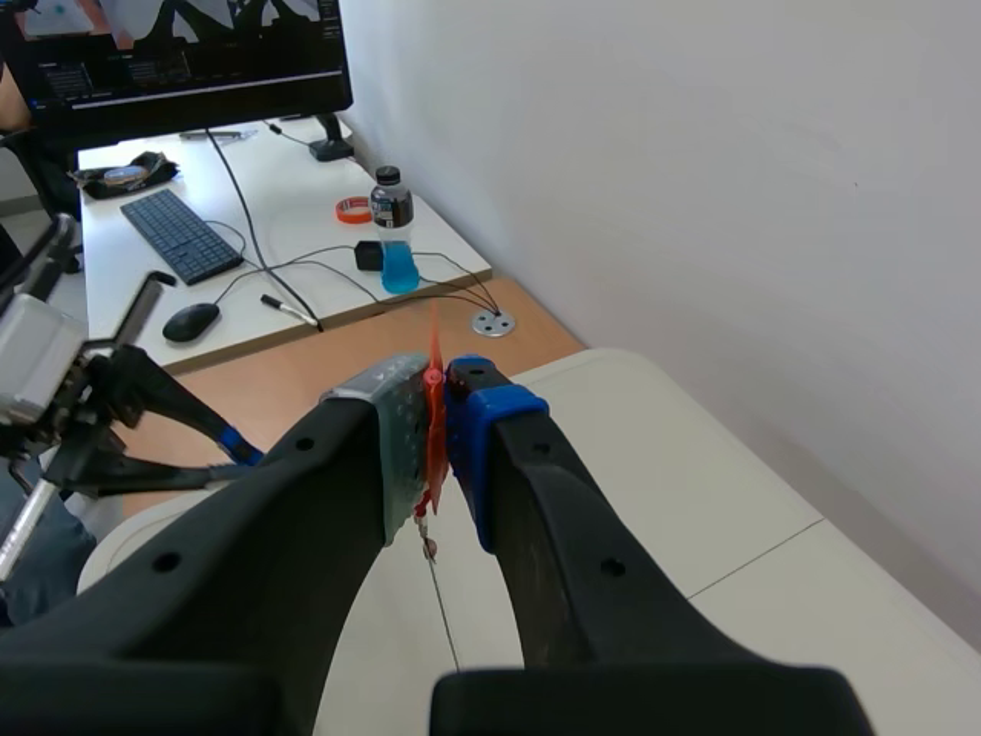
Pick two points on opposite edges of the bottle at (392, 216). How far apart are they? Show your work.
Physical size ≈ 22.9 cm
Edges: (389, 166), (399, 293)
Size in the image = √((399 − 389)² + (293 − 166)²) = 127 px
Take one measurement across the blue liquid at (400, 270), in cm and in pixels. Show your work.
Physical size ≈ 9.4 cm
Edges: (400, 241), (400, 293)
Size in the image = 293 − 241 = 52 px
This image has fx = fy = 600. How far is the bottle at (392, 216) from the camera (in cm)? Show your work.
Distance from the camera = focal length × physical size ÷ size in the image = 600 × 22.9 ÷ 127 = 108.2 cm
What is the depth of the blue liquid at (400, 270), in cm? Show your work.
Distance from the camera = focal length × physical size ÷ size in the image = 600 × 9.4 ÷ 52 = 108.5 cm
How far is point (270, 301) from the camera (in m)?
1.063
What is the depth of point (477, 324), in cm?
103.8
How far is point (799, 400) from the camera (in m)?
0.643
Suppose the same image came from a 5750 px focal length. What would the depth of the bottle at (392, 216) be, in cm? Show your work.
Distance from the camera = focal length × physical size ÷ size in the image = 5750 × 22.9 ÷ 127 = 1036.8 cm
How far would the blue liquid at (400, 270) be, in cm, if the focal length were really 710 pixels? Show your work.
Distance from the camera = focal length × physical size ÷ size in the image = 710 × 9.4 ÷ 52 = 128.3 cm
